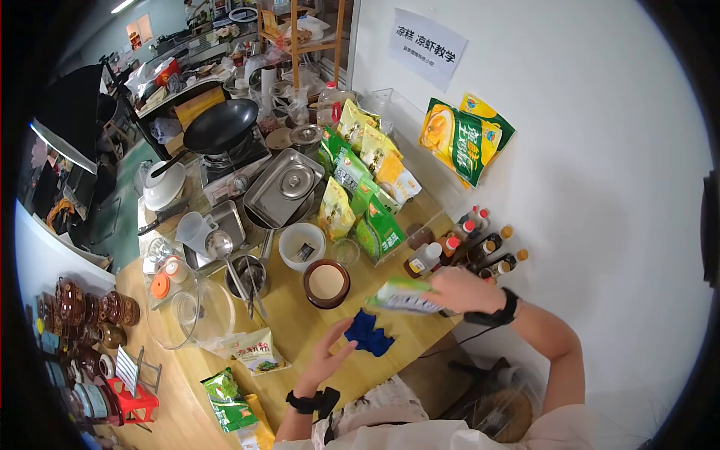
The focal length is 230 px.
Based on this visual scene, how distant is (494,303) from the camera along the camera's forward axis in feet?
0.972

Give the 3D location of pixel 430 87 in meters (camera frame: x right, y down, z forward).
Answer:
(0.206, -0.470, 0.639)

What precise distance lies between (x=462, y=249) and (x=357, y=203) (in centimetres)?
39.1

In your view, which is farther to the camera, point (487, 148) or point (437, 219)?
point (437, 219)

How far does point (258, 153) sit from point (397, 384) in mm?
946

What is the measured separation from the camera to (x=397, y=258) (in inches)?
31.01

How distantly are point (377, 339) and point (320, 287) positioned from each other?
0.825 feet

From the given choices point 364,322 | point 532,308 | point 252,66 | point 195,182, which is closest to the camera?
point 532,308

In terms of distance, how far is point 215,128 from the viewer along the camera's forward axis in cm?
70.7

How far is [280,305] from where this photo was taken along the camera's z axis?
2.229 ft

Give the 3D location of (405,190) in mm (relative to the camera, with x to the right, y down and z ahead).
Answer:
(102, -110, 634)

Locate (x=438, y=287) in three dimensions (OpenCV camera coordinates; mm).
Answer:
(109, 90, 342)

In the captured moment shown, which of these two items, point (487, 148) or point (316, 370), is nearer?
point (316, 370)

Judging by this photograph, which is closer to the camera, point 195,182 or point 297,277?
point 297,277

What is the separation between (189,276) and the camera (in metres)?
0.615

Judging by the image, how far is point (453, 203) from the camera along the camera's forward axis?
853 mm

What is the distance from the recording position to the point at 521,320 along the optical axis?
27.4cm

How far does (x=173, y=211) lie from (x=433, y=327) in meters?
1.060

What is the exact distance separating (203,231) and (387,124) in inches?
27.12

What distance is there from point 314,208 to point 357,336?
0.452 metres

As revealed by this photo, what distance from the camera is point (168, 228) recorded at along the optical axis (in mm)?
674

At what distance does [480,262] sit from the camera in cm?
74.9

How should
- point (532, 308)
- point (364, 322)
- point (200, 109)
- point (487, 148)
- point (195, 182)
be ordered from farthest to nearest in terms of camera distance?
point (200, 109), point (195, 182), point (364, 322), point (487, 148), point (532, 308)
